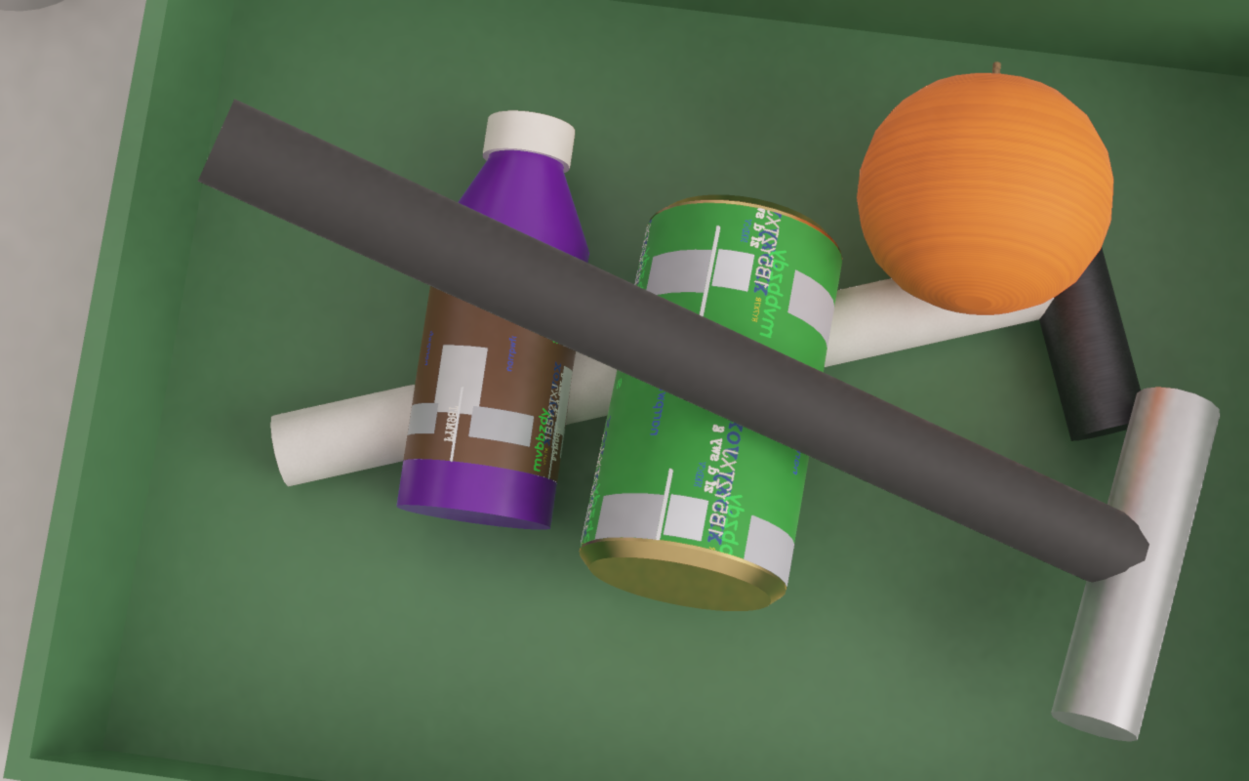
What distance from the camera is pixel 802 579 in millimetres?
620

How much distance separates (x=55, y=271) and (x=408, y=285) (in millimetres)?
128

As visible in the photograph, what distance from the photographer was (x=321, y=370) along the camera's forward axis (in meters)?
0.635

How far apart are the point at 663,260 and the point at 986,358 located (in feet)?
0.420

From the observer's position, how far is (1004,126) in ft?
1.780

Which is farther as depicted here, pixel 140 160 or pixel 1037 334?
pixel 1037 334

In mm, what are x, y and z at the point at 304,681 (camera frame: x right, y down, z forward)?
(-109, 99, 618)

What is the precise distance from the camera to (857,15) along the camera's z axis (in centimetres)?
63.7

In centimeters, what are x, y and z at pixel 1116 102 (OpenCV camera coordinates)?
(17.5, -10.2, 64.5)

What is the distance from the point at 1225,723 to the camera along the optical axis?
609mm

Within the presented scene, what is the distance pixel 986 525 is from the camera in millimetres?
555

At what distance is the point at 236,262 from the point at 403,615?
0.139 metres

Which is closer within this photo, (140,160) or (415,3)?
(140,160)

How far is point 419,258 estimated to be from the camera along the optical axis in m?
0.504

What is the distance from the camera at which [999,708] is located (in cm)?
61.2

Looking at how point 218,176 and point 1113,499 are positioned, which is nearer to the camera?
point 218,176

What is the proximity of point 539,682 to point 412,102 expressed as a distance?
0.211 meters
